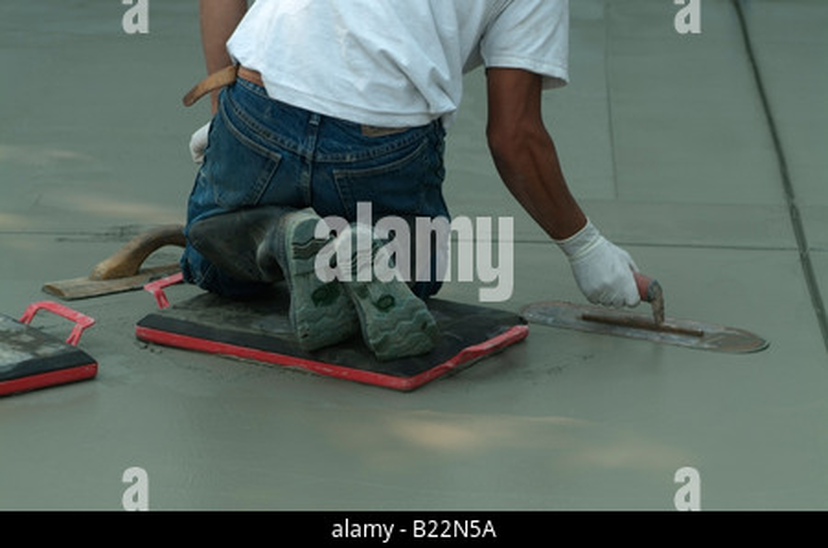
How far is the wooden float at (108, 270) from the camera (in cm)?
723.4
